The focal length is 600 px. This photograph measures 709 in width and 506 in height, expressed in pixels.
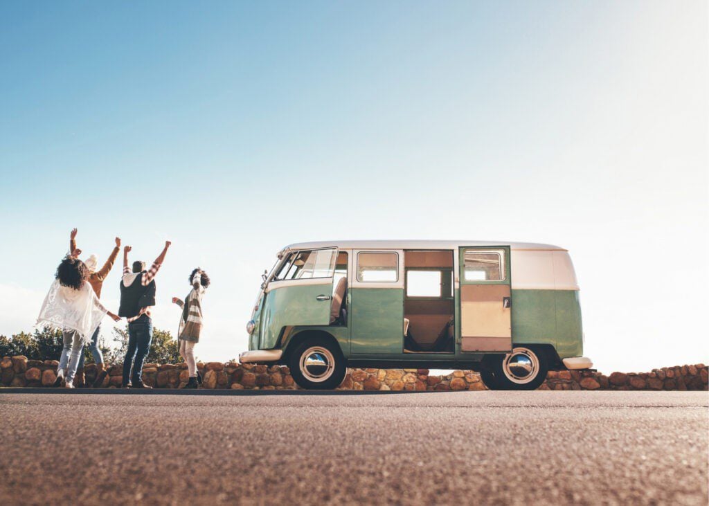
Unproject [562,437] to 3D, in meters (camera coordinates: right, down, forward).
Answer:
(1.10, 0.97, 3.17)

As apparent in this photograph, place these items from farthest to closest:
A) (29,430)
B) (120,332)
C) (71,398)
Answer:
(120,332), (71,398), (29,430)

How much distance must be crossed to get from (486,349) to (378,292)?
167cm

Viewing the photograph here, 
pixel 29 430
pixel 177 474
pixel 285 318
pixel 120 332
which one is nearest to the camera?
pixel 177 474

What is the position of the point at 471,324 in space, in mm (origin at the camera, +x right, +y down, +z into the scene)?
(1607, 977, 8258)

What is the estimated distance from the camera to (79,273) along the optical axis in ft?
27.2

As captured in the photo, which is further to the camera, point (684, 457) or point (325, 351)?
point (325, 351)

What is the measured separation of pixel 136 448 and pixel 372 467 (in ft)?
3.63

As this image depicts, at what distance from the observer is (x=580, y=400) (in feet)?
19.6

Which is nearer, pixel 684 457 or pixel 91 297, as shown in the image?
pixel 684 457

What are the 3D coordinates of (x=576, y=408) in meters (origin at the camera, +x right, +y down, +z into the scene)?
(1.82, 1.28, 4.94)

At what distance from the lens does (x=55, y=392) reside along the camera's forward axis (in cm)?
645

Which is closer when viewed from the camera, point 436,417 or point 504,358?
point 436,417

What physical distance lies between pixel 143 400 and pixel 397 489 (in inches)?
156

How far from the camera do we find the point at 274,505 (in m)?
1.85

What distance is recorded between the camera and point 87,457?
8.24ft

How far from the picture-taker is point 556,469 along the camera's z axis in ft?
7.74

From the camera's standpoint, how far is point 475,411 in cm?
454

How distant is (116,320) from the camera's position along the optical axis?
850cm

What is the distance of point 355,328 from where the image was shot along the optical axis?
831 centimetres

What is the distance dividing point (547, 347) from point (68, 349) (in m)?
6.63

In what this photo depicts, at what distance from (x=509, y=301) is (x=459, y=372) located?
3166 mm

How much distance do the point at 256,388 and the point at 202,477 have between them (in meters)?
7.70
